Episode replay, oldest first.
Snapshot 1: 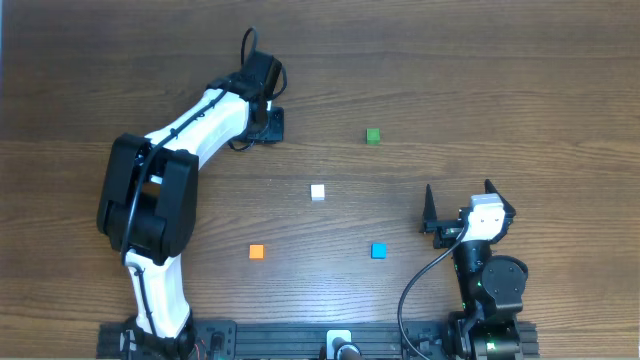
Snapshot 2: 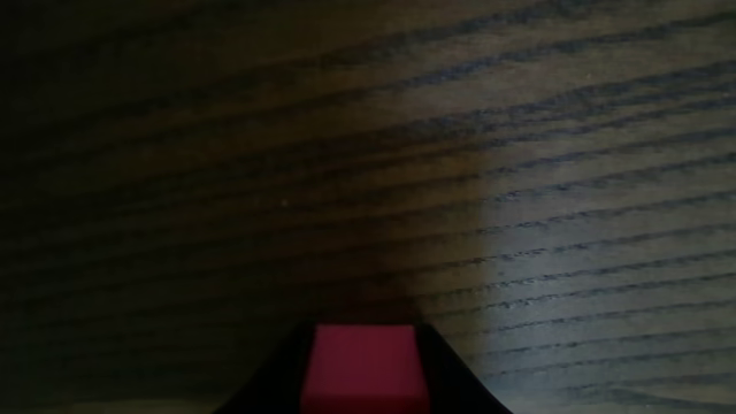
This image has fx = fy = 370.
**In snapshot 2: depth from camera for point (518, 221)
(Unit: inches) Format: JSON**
{"result_in": 3.7}

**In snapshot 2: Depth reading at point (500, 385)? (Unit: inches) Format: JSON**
{"result_in": 4.1}

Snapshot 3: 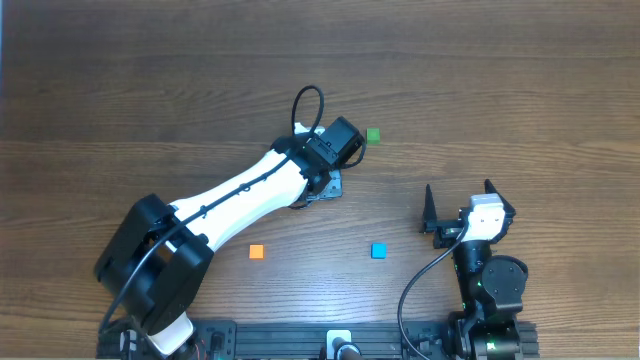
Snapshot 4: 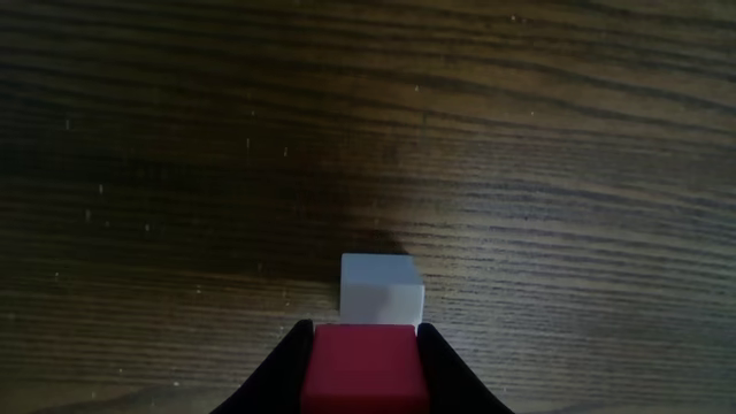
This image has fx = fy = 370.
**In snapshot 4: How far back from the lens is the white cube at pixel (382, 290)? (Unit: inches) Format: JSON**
{"result_in": 4.4}

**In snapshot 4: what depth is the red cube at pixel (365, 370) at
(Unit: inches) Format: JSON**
{"result_in": 3.0}

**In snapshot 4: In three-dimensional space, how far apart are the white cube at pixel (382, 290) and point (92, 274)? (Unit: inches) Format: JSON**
{"result_in": 4.2}

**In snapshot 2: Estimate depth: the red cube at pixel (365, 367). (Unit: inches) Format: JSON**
{"result_in": 3.1}

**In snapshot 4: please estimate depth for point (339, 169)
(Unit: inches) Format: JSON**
{"result_in": 5.2}

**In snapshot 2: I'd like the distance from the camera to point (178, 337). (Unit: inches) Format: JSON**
{"result_in": 3.9}

